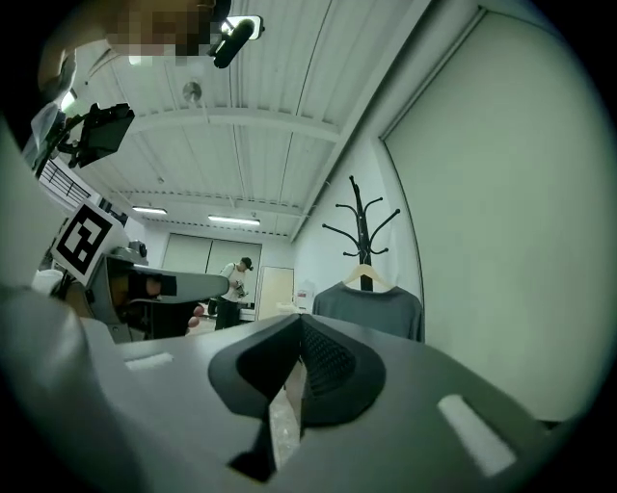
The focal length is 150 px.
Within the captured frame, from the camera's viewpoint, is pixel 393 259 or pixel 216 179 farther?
pixel 216 179

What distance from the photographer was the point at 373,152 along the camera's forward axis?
111.5 centimetres

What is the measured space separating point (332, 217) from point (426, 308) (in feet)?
5.159

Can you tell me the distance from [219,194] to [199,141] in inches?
52.52

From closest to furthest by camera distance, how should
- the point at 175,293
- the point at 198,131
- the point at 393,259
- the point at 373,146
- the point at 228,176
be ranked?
1. the point at 175,293
2. the point at 393,259
3. the point at 373,146
4. the point at 198,131
5. the point at 228,176

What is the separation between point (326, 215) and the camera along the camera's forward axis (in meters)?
2.240

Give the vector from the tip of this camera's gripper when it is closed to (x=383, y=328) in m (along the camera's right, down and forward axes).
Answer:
(0.304, 0.280, 0.380)

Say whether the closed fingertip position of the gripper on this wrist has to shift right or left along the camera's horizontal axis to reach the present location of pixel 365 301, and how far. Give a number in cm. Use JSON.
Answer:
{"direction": "right", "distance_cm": 24.7}

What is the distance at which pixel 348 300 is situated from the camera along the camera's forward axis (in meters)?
0.586

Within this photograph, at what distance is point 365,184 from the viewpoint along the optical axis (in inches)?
48.27

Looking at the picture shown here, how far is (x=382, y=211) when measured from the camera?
99.0cm

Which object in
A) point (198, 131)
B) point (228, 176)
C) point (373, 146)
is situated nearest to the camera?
point (373, 146)

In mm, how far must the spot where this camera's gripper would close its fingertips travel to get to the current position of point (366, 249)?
652

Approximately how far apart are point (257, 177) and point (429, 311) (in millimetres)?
2783

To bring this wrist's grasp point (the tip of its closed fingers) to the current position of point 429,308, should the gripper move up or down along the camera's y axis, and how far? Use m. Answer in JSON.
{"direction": "down", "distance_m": 0.342}

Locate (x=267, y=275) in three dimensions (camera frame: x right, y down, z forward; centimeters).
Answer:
(-116.7, 93.5, 413.8)

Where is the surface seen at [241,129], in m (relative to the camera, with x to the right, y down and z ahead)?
(-0.826, -1.442, 1.460)

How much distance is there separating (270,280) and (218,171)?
3.068 meters

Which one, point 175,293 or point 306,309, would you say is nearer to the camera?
point 175,293

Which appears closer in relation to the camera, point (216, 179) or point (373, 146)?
point (373, 146)

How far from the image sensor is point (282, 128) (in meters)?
1.305

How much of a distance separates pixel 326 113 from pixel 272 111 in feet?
1.958

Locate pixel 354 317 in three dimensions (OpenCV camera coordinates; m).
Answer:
(0.194, 0.304, 0.552)

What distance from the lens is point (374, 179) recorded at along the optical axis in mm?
1098

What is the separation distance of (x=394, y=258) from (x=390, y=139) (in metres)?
1.153

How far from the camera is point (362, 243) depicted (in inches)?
27.53

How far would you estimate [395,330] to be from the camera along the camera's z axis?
1.525 ft
